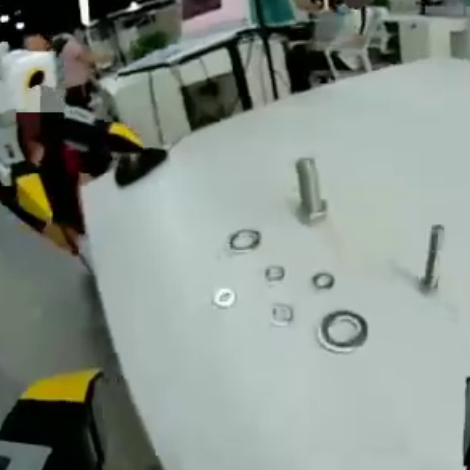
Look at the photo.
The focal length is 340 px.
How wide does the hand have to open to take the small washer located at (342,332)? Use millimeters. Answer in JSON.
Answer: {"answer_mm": 37}
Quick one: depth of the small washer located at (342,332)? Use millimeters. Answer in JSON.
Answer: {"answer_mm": 238}
